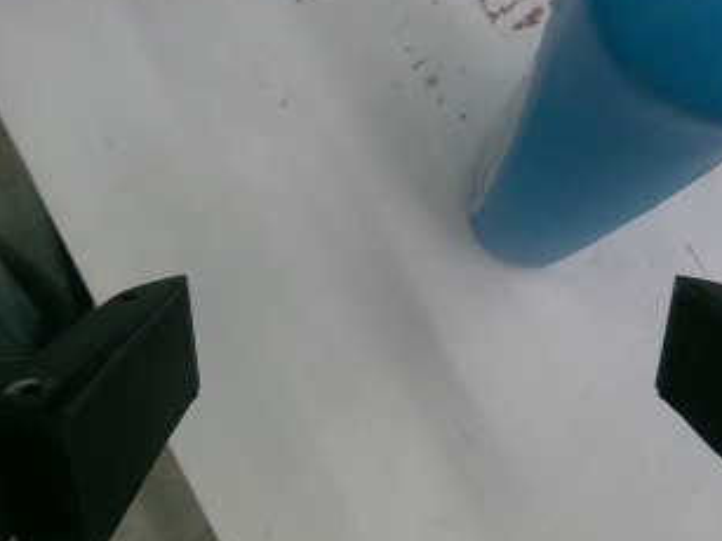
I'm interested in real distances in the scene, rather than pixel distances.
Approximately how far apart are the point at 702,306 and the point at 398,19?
0.667 feet

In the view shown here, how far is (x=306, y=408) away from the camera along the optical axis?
0.223 m

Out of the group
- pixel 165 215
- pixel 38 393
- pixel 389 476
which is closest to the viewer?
pixel 38 393

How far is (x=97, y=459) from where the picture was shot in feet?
0.220

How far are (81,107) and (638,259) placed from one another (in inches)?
10.54

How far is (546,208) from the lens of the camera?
136mm

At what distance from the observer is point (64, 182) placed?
246 millimetres

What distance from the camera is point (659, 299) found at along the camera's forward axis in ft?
0.702

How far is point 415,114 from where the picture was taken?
23.3 cm

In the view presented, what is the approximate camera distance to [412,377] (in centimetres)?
22.0

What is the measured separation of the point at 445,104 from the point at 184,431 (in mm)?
187

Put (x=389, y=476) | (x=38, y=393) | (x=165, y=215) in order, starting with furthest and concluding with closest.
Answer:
1. (x=165, y=215)
2. (x=389, y=476)
3. (x=38, y=393)

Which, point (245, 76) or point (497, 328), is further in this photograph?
point (245, 76)

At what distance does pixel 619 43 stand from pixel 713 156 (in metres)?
0.031

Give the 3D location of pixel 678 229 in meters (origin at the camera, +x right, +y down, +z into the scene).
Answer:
(0.138, -0.018, 0.216)

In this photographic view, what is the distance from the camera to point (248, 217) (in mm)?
235

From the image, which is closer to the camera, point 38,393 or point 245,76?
point 38,393

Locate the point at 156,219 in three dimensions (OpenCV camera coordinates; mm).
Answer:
(-94, -23, 239)

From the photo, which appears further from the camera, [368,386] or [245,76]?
[245,76]

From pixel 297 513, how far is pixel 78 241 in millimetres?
158

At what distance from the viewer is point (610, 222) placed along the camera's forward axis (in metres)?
0.133

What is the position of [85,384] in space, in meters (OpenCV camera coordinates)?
(-0.035, 0.015, 0.067)

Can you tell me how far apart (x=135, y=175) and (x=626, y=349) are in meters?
0.234
